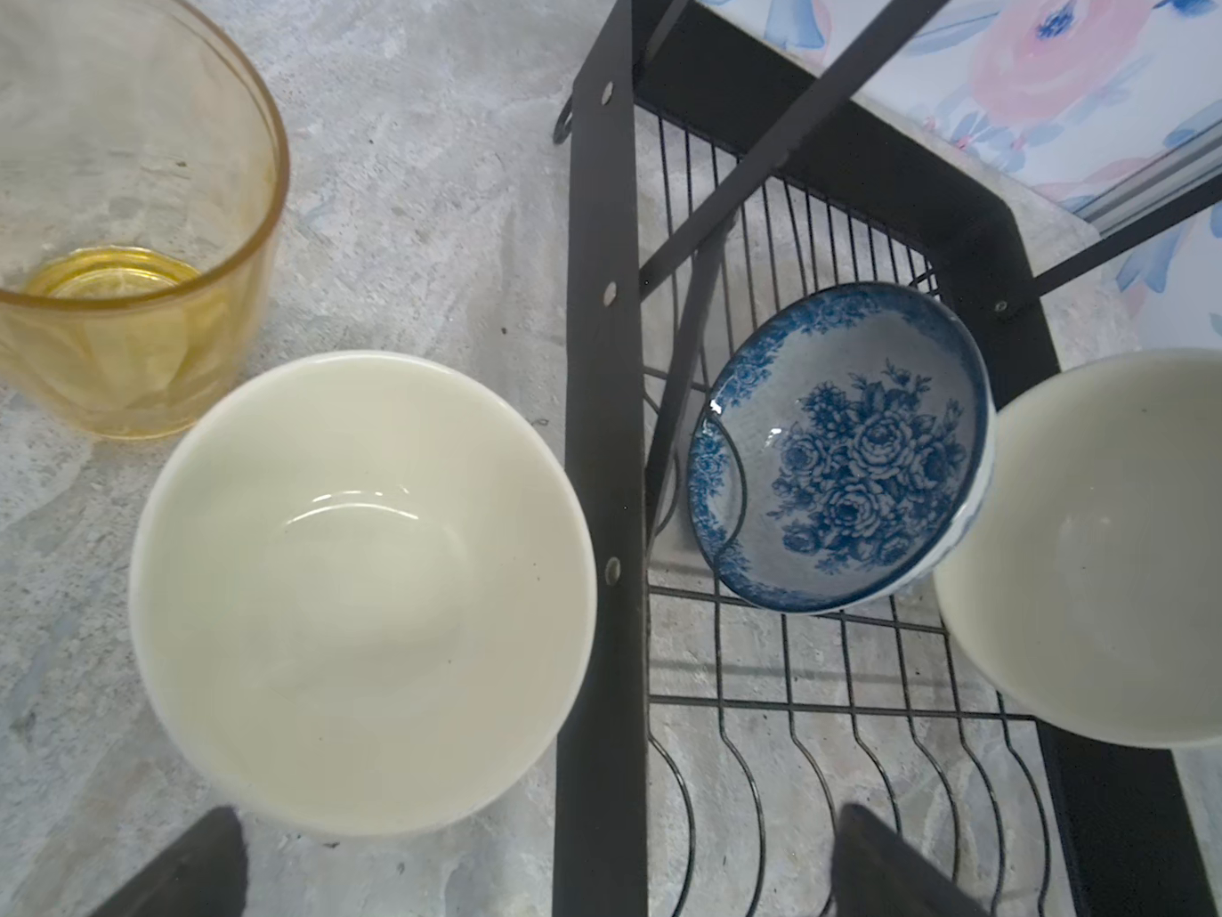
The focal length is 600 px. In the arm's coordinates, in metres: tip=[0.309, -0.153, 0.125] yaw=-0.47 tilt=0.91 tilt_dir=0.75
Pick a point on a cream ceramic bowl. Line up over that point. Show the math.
Cream ceramic bowl: at (366, 556)
Spot straight below the gripper: (440, 811)
Gap right in the image ≈ -0.013 m
Gap up in the image ≈ 0.071 m
Image right, in the arm's axes = (cos(yaw), sin(yaw)) = (cos(-0.47), sin(-0.47)) = (0.892, -0.453)
Image up, in the arm's axes = (-sin(yaw), cos(yaw)) = (0.453, 0.892)
Move = gap right × image right + gap up × image up = -0.013 × (0.892, -0.453) + 0.071 × (0.453, 0.892) = (0.021, 0.069) m
New position = tip + move = (0.309, -0.153) + (0.021, 0.069) = (0.330, -0.084) m
Distance to move = √(0.021² + 0.069²) = 0.072 m
Already lined up (within 0.02 m)? 0.072 ≥ 0.02, so no
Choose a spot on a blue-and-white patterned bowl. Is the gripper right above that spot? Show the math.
Blue-and-white patterned bowl: at (852, 397)
Spot straight below the gripper: (440, 811)
Gap right in the image ≈ 0.170 m
Gap up in the image ≈ 0.140 m
Image right, in the arm's axes = (cos(yaw), sin(yaw)) = (cos(-0.47), sin(-0.47)) = (0.892, -0.453)
Image up, in the arm's axes = (-sin(yaw), cos(yaw)) = (0.453, 0.892)
Move = gap right × image right + gap up × image up = 0.170 × (0.892, -0.453) + 0.140 × (0.453, 0.892) = (0.215, 0.048) m
New position = tip + move = (0.309, -0.153) + (0.215, 0.048) = (0.524, -0.105) m
Distance to move = √(0.215² + 0.048²) = 0.220 m
Lined up (within 0.02 m)? 0.220 ≥ 0.02, so no
